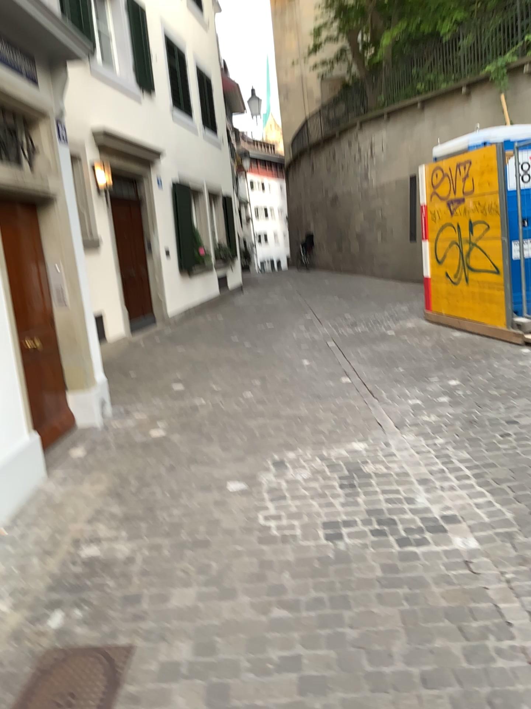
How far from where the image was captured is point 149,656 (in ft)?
7.13

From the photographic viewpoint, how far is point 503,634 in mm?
2158

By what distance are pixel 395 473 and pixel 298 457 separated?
0.67 m

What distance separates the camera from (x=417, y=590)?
2432 mm

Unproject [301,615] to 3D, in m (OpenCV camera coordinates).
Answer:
(0.14, 1.03, 2.33)

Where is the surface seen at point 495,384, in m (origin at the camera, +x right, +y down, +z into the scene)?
(1.93, 0.27, 4.99)

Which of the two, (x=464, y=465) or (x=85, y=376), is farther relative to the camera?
(x=85, y=376)

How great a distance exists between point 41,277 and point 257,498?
7.99 feet

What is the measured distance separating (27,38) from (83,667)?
4.04 m

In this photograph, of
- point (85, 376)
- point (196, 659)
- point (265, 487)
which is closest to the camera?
point (196, 659)

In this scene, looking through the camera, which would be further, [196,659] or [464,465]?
[464,465]

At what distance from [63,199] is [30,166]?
426 mm

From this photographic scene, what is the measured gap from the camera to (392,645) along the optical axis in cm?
213

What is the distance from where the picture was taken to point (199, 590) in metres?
2.54

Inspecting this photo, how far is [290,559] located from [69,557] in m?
1.08

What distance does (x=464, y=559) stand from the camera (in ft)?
8.57

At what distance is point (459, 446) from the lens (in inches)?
152

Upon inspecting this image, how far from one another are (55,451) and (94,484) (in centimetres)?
72

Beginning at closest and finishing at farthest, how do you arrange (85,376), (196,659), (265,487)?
(196,659) < (265,487) < (85,376)

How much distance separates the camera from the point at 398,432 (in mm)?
4219

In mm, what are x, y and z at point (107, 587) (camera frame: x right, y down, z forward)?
(-699, 1032, 2607)

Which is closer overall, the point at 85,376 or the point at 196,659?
the point at 196,659

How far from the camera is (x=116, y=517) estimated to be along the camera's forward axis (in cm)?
323
